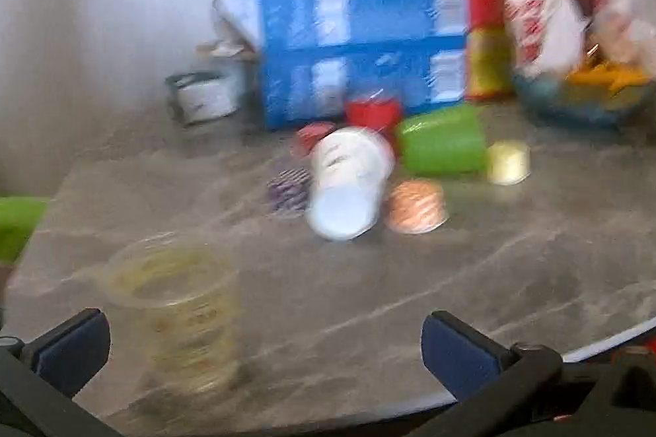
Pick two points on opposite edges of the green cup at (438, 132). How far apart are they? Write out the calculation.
True size ~ 6.7 cm
Edge pixels: (434, 110), (448, 174)
Size in pixels = sqrt((448 - 434)**2 + (174 - 110)**2) = 66 px
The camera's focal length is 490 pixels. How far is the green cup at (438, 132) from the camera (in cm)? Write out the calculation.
Distance from the camera = focal length * true size / size in pixels = 490 * 6.7 / 66 = 49.7 cm
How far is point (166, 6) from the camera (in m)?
0.843
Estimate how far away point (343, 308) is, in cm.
32.1
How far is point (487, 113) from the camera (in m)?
0.668
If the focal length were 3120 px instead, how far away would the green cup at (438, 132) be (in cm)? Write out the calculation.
Distance from the camera = focal length * true size / size in pixels = 3120 * 6.7 / 66 = 316.7 cm
